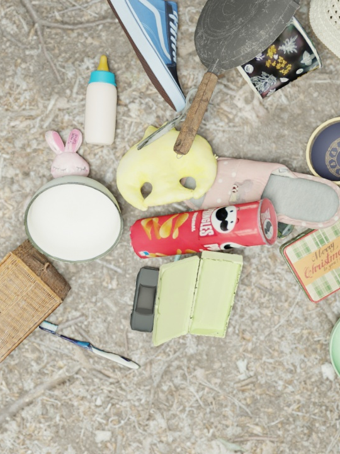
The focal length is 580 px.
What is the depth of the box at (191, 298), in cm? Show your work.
Edges: (205, 250), (206, 336)
Real size ~ 13.8 cm
Size in pixels = sqrt((206 - 205)**2 + (336 - 250)**2) = 86 px
Depth = focal length * real size / size in pixels = 580 * 13.8 / 86 = 93.1 cm
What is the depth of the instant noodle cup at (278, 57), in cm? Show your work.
Edges: (247, 81), (310, 39)
Real size ~ 12.2 cm
Size in pixels = sqrt((310 - 247)**2 + (81 - 39)**2) = 76 px
Depth = focal length * real size / size in pixels = 580 * 12.2 / 76 = 93.1 cm
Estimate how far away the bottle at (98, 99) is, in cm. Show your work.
Edges: (104, 54), (100, 145)
Real size ~ 15.0 cm
Size in pixels = sqrt((104 - 100)**2 + (145 - 54)**2) = 91 px
Depth = focal length * real size / size in pixels = 580 * 15.0 / 91 = 95.6 cm
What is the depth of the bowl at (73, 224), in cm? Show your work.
Edges: (24, 219), (122, 219)
Real size ~ 16.0 cm
Size in pixels = 122 - 24 = 98 px
Depth = focal length * real size / size in pixels = 580 * 16.0 / 98 = 94.7 cm
